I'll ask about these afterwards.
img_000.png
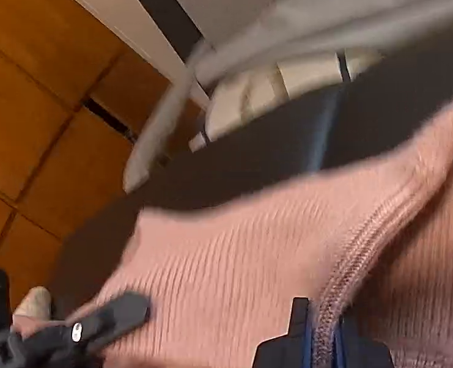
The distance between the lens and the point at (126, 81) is 1.372 m.
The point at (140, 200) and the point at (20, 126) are 0.843 m apart.
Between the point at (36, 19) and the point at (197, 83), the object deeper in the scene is the point at (36, 19).
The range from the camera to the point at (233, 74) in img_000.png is 0.733 m.
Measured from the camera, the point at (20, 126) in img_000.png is 1.085 m away.
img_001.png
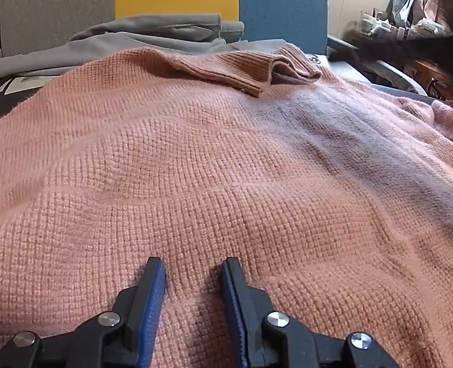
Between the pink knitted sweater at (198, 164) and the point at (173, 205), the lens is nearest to the point at (173, 205).
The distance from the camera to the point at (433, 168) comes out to 0.206 m.
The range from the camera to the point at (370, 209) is 0.159 m.
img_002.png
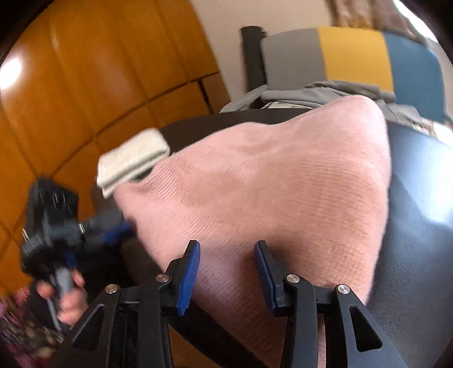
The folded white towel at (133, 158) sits 0.390 m from the camera.
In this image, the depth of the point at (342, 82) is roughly 0.539 m.
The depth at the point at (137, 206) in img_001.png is 0.138 m.
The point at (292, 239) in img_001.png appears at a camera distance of 0.132 m.
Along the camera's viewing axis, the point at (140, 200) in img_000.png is 0.497 m out.
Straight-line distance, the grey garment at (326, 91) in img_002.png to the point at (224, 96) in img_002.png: 0.940 m.
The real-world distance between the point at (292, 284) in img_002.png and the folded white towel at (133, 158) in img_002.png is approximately 0.440 m.
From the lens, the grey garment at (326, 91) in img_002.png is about 0.575 m away.
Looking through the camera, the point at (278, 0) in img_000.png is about 0.643 m away.
